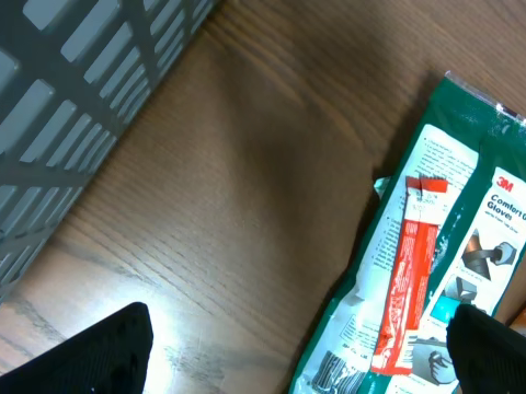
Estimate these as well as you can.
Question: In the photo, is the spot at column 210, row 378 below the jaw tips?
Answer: Yes.

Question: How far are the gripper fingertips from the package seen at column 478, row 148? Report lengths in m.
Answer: Approximately 0.240 metres.

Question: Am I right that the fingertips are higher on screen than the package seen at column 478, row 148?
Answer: No.

